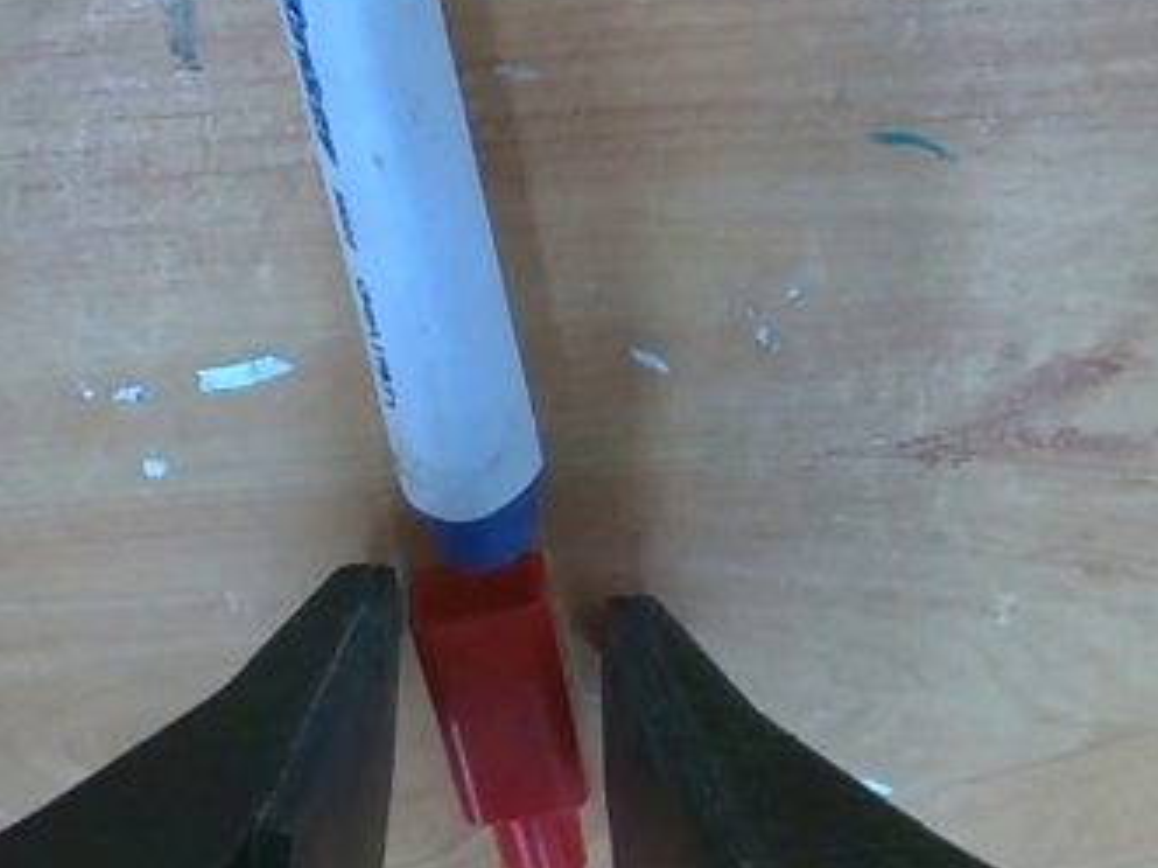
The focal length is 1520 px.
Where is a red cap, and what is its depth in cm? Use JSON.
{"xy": [477, 614], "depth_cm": 14.0}
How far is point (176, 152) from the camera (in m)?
0.134
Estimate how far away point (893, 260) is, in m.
0.137
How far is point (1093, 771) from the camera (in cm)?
15.9
